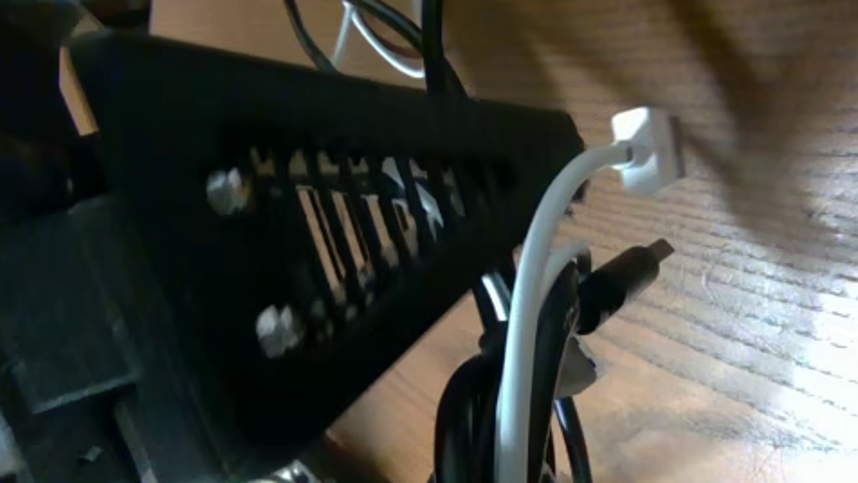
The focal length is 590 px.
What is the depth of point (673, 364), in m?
0.190
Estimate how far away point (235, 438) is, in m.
0.077
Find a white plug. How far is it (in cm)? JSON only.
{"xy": [642, 125], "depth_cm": 15.5}
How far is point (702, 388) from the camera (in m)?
0.185
